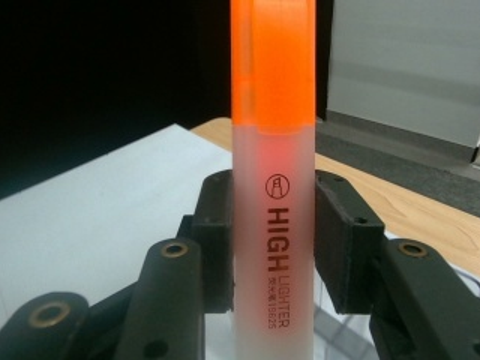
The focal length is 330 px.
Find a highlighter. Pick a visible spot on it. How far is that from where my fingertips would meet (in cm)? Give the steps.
Where the fingertips would meet: at (269, 204), depth ≈ 11.2 cm
Highlighter: at (272, 23), depth ≈ 8.7 cm
Forward = object depth − fingertip depth = 8.7 − 11.2 = -2.5 cm
Right of the fingertips ≈ -0.1 cm
Down from the fingertips ≈ -5.0 cm
Total distance = √(forward² + right² + down²) = √((-2.5)² + (-0.1)² + (-5.0)²) = 5.6 cm
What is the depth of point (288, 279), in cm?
9.4
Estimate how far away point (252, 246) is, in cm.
9.4
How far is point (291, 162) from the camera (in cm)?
9.1
